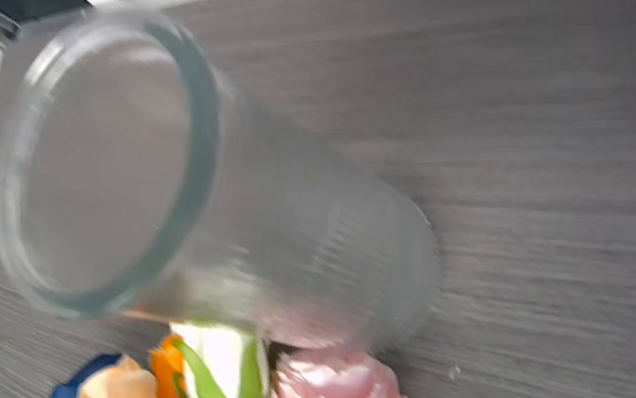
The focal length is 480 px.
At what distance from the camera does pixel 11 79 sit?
1.469ft

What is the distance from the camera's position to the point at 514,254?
0.259 meters

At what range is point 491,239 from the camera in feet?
0.864

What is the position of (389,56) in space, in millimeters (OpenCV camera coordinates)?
(37, -78, 303)

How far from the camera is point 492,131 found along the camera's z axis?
0.900 ft

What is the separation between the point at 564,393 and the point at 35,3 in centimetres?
53.5

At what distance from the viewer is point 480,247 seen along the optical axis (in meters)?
0.264

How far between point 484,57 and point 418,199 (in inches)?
3.03

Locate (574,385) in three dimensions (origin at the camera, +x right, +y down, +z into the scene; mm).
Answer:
(99, 72, 241)

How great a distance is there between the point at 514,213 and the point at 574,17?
0.094 metres

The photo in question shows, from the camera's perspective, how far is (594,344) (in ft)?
0.796

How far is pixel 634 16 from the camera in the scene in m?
0.267

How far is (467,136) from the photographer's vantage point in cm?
27.8

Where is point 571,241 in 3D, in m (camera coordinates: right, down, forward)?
(0.104, 0.017, 0.253)

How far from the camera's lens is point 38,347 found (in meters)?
0.352

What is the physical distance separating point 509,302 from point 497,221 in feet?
0.115

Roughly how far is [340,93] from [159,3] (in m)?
0.211
